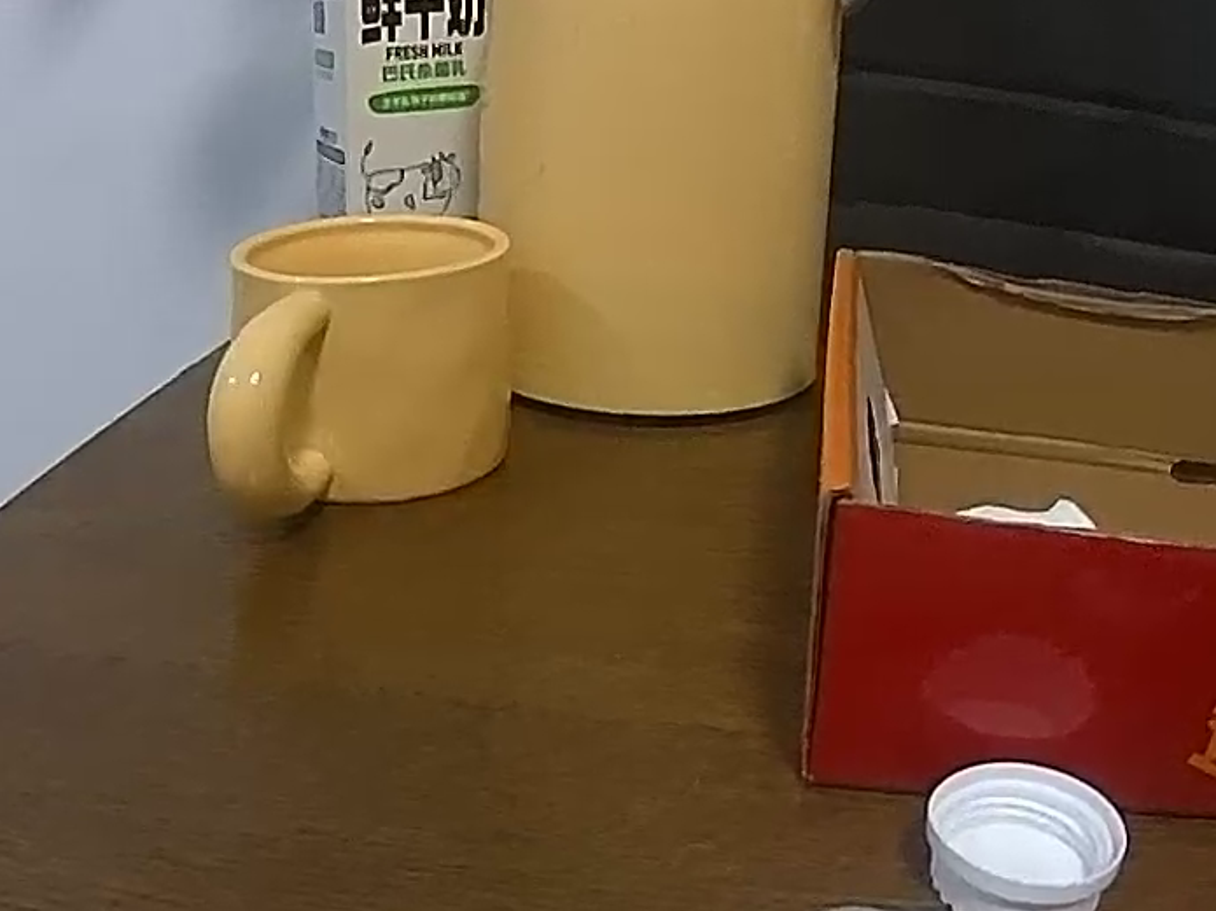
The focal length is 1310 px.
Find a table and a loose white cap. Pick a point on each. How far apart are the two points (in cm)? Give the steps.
Table: pixel (132, 785), depth ≈ 27.2 cm
Loose white cap: pixel (1022, 829), depth ≈ 25.4 cm
Difference in the image plane ≈ 19.4 cm
Depth difference = 27.2 - 25.4 = 1.8 cm
Total distance = √(difference in the image plane² + depth difference²) = √(19.4² + 1.8²) = 19.5 cm
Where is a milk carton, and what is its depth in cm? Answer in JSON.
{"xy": [403, 16], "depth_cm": 50.2}
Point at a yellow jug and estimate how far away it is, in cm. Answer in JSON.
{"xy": [674, 51], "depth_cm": 41.8}
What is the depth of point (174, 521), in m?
0.388
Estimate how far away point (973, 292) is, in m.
0.447
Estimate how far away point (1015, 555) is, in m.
0.253
